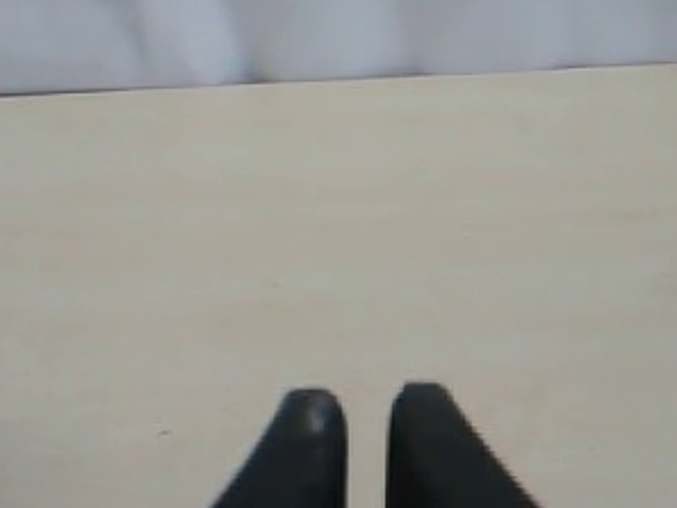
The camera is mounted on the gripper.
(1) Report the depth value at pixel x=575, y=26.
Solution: 648mm.
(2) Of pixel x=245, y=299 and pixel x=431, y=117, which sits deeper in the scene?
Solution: Pixel x=431, y=117.
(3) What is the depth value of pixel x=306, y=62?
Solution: 676mm.
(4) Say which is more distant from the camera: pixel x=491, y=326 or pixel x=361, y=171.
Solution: Pixel x=361, y=171.
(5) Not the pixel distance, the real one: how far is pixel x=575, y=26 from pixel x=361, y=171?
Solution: 163mm.
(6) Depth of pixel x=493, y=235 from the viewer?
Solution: 528mm.
